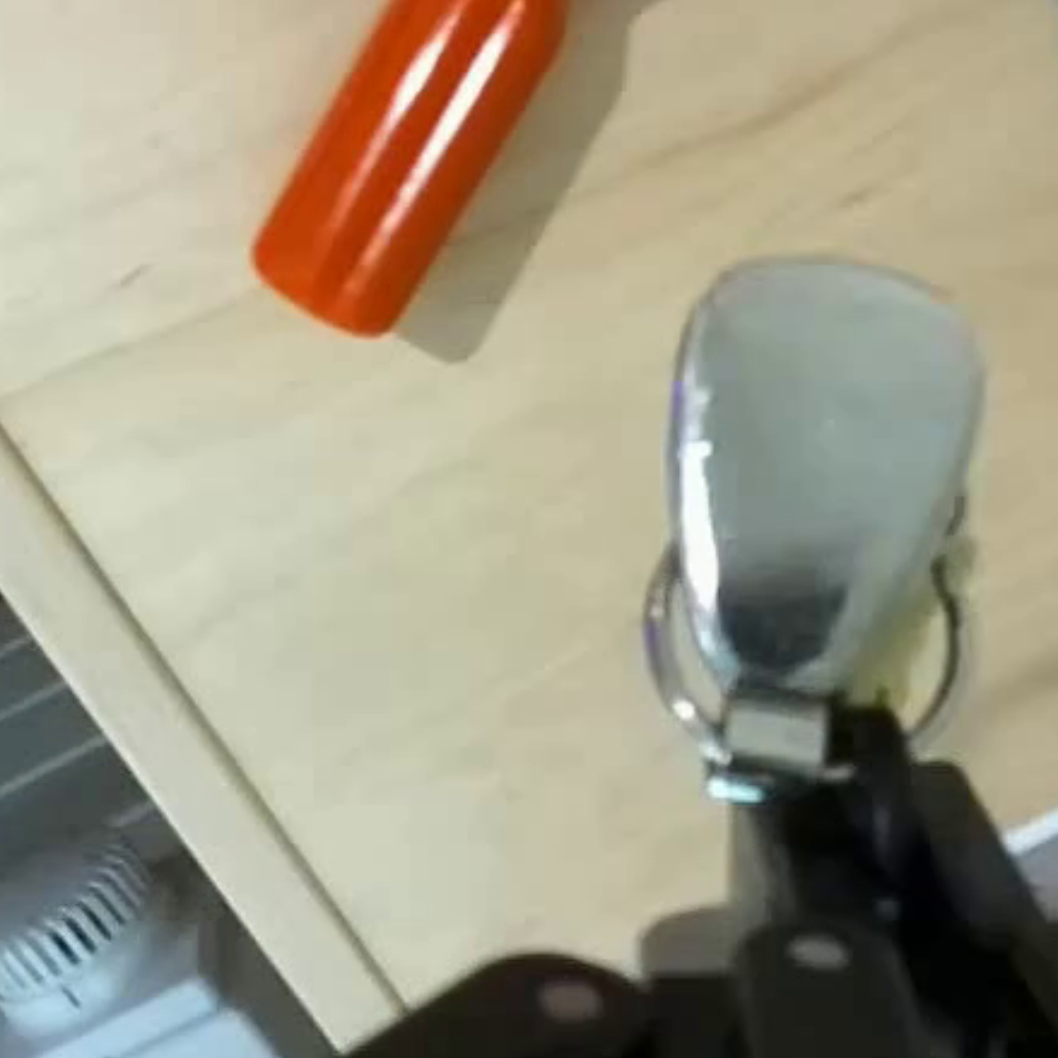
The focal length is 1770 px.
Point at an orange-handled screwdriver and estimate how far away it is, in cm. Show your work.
Location: (463, 39)
Edge pixels: (384, 11), (531, 93)
Apparent size = sqrt((531 - 384)**2 + (93 - 11)**2) = 168 px
Actual size ~ 2.9 cm
Depth = focal length * actual size / apparent size = 1770 * 2.9 / 168 = 30.6 cm
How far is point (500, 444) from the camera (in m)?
0.365
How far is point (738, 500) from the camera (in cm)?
16.6
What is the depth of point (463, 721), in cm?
39.5
